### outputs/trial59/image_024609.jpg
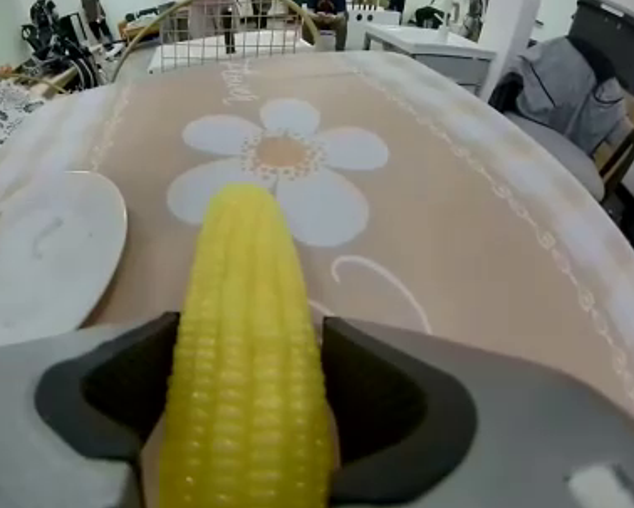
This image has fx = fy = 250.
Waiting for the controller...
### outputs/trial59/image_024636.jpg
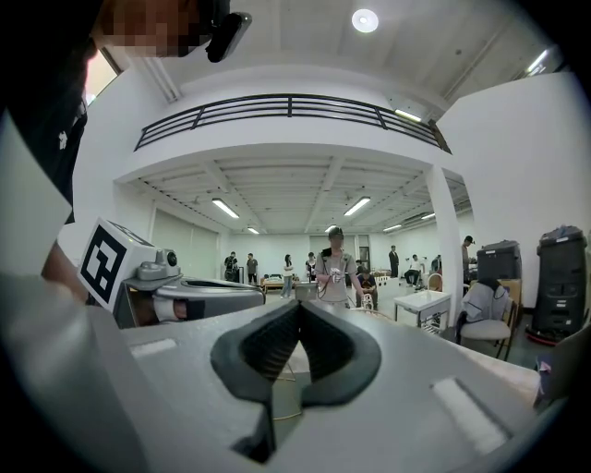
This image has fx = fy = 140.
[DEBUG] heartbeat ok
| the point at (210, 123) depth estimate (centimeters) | 154 |
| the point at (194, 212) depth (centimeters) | 379 |
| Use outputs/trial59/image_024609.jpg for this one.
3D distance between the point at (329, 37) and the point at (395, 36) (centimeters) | 258 |
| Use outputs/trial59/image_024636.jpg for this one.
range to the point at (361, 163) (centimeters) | 208 |
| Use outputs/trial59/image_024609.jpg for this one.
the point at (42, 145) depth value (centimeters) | 15 |
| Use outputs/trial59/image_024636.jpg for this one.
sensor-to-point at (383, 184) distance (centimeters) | 269 |
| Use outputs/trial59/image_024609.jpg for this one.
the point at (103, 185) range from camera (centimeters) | 13 |
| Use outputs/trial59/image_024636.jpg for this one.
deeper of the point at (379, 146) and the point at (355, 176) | point at (355, 176) |
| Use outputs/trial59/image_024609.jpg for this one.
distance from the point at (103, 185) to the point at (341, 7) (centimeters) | 342 |
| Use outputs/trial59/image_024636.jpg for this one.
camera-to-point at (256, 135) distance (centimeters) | 140 |
